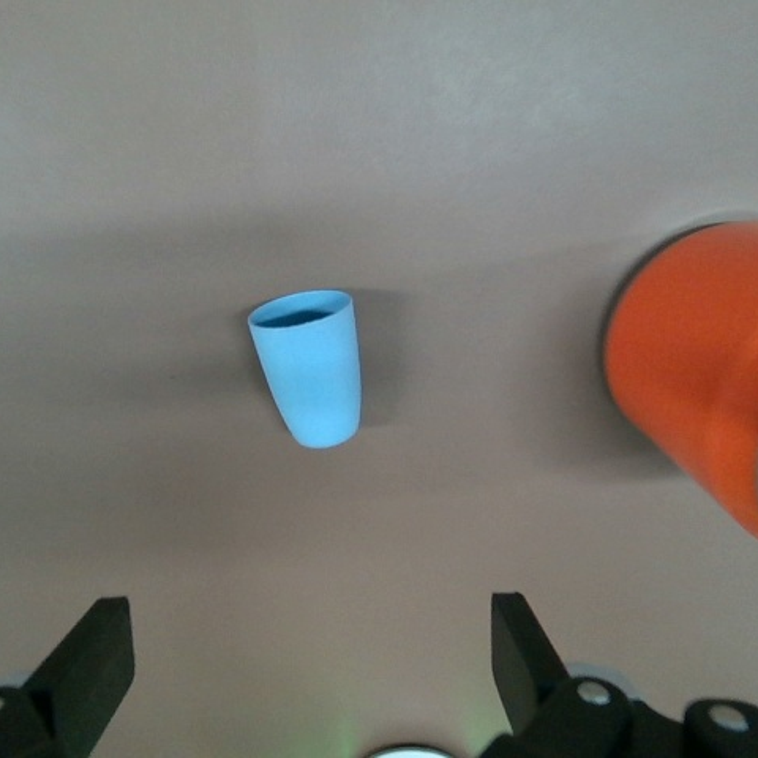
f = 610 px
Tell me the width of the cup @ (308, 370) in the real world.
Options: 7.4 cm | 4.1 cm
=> 7.4 cm
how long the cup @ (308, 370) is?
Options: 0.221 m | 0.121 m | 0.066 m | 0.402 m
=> 0.121 m
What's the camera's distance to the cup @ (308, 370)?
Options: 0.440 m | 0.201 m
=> 0.440 m
